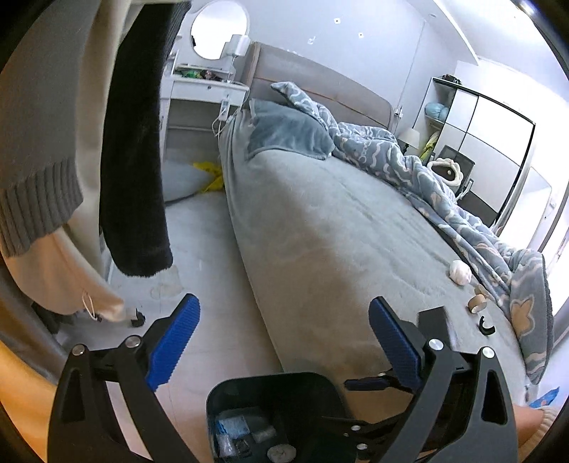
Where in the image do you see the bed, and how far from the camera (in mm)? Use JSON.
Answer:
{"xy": [320, 227], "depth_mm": 475}

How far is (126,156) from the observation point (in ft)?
0.790

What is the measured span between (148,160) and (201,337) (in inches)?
20.77

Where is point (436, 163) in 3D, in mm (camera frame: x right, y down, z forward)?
(1569, -735, 1730)

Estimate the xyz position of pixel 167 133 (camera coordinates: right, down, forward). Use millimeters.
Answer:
(-870, -779, 1359)

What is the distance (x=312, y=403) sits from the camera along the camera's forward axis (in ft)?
1.159

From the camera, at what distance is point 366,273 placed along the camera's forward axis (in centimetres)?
36.5

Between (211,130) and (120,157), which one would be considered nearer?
(120,157)

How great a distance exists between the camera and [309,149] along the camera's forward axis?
3.066 feet

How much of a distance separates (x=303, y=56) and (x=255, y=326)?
1.929m

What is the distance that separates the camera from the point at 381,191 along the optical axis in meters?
0.799

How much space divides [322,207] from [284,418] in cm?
56.4

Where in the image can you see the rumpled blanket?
[498,255]

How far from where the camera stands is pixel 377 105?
1.746 meters

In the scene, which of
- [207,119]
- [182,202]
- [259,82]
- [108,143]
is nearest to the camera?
[108,143]

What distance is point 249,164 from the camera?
86.8 centimetres

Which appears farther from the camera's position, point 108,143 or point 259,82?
point 259,82

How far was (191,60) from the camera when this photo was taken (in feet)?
3.548

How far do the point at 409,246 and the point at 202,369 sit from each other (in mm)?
642
